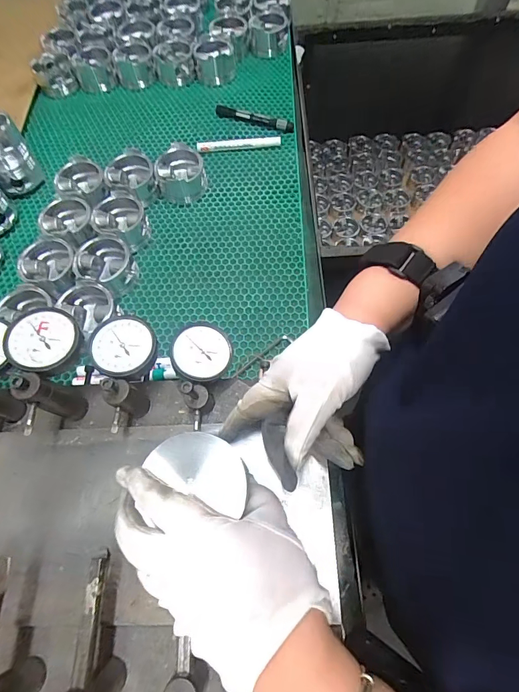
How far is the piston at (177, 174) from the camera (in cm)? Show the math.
Edges: (180, 143), (180, 205)
True size ≈ 10.2 cm
Size in the image = 205 − 143 = 62 px
Focal length ≈ 370 px
Depth = focal length × true size ÷ size in the image = 370 × 10.2 ÷ 62 = 60.9 cm
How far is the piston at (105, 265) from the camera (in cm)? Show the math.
Edges: (77, 250), (138, 276)
True size ≈ 9.6 cm
Size in the image = √((138 − 77)² + (276 − 250)²) = 66 px
Depth = focal length × true size ÷ size in the image = 370 × 9.6 ÷ 66 = 53.8 cm
